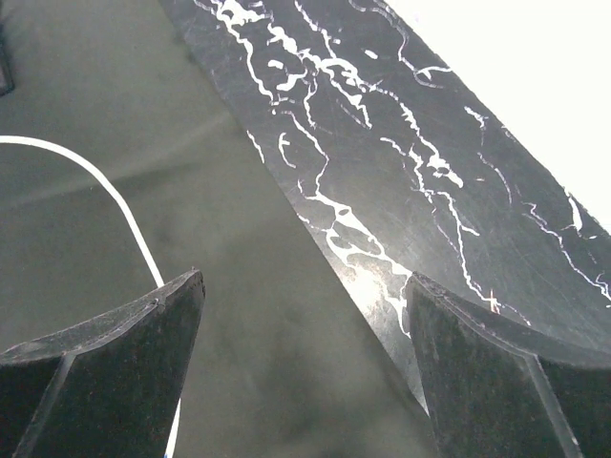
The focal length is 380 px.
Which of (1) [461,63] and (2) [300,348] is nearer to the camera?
(2) [300,348]

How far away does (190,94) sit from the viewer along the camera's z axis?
0.276 m

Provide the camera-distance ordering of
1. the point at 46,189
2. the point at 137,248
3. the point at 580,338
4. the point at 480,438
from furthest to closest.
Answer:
1. the point at 46,189
2. the point at 137,248
3. the point at 580,338
4. the point at 480,438

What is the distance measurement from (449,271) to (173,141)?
0.666 ft

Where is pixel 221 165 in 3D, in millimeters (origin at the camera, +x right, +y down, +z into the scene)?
(-58, -46, 254)

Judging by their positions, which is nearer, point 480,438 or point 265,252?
point 480,438

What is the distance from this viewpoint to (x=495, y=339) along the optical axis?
0.271 feet

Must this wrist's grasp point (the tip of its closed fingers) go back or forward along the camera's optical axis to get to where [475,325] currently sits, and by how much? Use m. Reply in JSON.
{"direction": "back", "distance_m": 0.058}

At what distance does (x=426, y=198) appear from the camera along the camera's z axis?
0.752 feet

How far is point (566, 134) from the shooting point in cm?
22.8

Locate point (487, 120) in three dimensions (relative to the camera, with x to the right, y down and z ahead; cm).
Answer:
(11.7, -7.3, 24.0)

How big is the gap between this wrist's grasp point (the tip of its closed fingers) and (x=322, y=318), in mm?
73

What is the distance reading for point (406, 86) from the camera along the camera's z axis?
25.5cm

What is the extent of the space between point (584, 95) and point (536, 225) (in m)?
0.096

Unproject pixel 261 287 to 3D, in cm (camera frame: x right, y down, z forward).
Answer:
(-2.7, 3.3, 22.5)

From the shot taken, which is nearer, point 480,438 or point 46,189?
point 480,438

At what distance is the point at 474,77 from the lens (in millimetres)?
252

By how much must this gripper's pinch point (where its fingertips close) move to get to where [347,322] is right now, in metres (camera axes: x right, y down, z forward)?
(0.025, 0.031, 0.063)

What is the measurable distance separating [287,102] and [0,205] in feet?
0.721

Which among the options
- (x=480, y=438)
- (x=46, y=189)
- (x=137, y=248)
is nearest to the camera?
(x=480, y=438)

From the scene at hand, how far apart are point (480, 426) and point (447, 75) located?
234 millimetres

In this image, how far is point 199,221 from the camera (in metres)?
0.243

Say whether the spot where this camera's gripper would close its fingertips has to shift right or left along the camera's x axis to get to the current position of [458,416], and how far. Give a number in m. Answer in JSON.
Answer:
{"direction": "right", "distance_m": 0.042}

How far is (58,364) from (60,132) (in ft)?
0.911

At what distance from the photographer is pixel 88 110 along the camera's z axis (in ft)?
0.932

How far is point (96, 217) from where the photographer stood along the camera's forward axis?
25.4 cm

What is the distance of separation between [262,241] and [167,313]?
4.83 inches
